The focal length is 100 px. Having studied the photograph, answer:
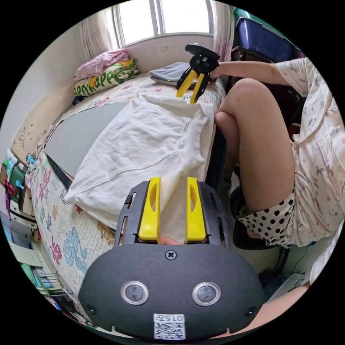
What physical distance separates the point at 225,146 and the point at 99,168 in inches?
16.48

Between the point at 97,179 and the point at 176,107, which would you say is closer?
the point at 97,179

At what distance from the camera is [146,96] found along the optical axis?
41.4 centimetres

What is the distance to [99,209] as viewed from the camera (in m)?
0.213

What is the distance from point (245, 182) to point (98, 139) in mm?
575

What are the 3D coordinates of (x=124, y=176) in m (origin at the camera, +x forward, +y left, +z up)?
(0.248, 0.133, 0.000)

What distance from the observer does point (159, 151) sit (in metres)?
0.271

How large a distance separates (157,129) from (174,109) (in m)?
0.124

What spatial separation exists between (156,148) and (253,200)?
33.9 centimetres

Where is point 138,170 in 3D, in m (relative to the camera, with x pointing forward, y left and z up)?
(0.251, 0.093, 0.013)

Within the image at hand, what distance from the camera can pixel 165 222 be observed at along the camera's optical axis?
20.0cm

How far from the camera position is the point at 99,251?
0.595 ft

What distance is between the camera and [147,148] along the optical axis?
0.278 m

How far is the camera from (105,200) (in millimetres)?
222

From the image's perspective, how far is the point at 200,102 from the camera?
1.276ft

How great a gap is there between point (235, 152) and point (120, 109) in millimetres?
581

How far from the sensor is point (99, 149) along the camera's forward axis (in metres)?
0.299

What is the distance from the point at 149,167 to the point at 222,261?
0.796 ft

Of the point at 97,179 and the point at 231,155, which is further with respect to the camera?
the point at 231,155

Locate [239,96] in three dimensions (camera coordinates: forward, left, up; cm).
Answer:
(21.6, -20.6, 25.0)

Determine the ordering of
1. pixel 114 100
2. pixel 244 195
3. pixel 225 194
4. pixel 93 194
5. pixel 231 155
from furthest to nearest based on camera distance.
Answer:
pixel 225 194, pixel 114 100, pixel 231 155, pixel 244 195, pixel 93 194

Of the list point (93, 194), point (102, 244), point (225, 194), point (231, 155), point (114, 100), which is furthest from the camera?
point (225, 194)

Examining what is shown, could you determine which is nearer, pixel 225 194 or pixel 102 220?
pixel 102 220
